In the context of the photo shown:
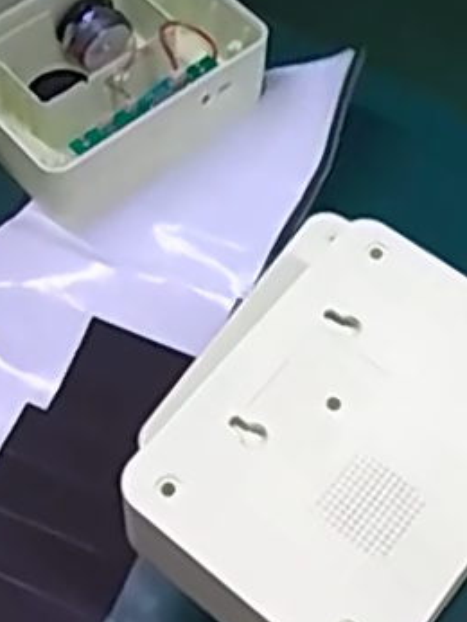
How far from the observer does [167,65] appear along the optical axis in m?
0.534

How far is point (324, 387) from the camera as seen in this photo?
36.1cm

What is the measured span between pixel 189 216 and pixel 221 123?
5.5 cm

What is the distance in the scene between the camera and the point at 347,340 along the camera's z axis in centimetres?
37.1

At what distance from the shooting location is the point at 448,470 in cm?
34.4

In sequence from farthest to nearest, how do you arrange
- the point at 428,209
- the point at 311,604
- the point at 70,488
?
the point at 428,209 → the point at 70,488 → the point at 311,604

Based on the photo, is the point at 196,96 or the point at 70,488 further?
the point at 196,96

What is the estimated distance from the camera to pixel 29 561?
1.451ft

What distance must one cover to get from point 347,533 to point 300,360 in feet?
0.199

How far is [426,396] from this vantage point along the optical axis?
1.182 ft

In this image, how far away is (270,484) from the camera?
13.63 inches

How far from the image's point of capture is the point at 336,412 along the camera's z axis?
357 millimetres

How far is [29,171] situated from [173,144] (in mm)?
75

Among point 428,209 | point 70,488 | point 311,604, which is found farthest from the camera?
point 428,209

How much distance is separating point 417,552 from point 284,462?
0.163 ft

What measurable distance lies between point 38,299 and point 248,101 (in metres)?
0.156

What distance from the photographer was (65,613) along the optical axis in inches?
16.91

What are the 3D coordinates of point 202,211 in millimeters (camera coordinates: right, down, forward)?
(-16, -50, 529)

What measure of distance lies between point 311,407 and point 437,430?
41 millimetres

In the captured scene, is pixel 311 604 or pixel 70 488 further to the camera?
pixel 70 488

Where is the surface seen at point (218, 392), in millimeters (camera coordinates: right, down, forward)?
(-5, 27, 359)

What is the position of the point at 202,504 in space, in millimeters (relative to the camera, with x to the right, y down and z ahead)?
(-10, 61, 342)
